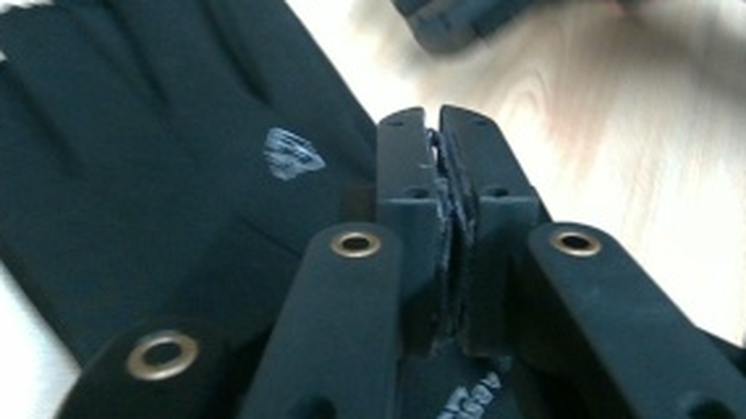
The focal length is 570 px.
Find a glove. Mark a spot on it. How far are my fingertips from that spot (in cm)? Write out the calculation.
Where the fingertips would meet: at (443, 178), depth ≈ 11.2 cm
Glove: at (147, 153), depth ≈ 15.8 cm
Forward = object depth − fingertip depth = 15.8 − 11.2 = 4.6 cm
Right of the fingertips ≈ -7.8 cm
Down from the fingertips ≈ -0.6 cm
Distance = √(forward² + right² + down²) = √(4.6² + (-7.8)² + (-0.6)²) = 9.1 cm
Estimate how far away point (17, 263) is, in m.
0.136
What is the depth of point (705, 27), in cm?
31.3
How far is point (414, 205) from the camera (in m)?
0.085
